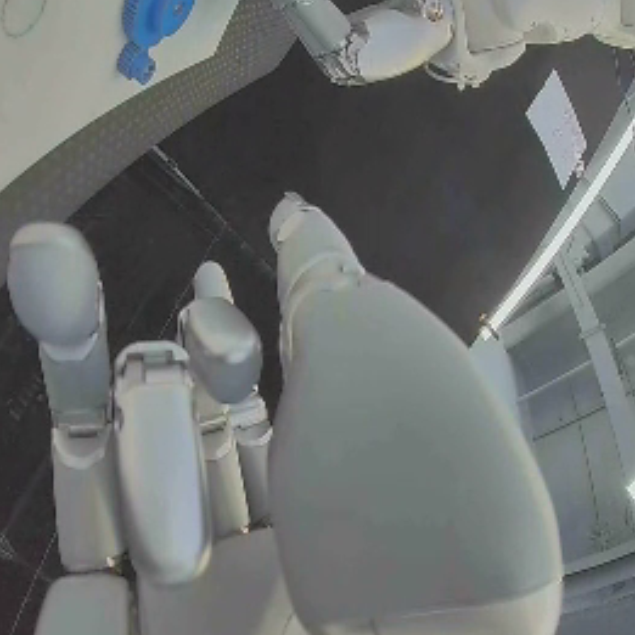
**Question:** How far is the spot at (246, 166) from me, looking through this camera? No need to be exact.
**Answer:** 0.85 metres

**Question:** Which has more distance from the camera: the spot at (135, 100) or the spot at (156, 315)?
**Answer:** the spot at (156, 315)

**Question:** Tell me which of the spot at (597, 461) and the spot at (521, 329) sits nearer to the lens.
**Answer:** the spot at (597, 461)

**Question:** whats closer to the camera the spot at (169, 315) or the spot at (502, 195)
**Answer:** the spot at (169, 315)

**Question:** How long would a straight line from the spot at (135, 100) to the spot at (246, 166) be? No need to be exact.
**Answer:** 0.65 metres

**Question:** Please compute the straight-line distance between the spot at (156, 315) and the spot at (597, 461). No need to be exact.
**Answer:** 2.82 metres

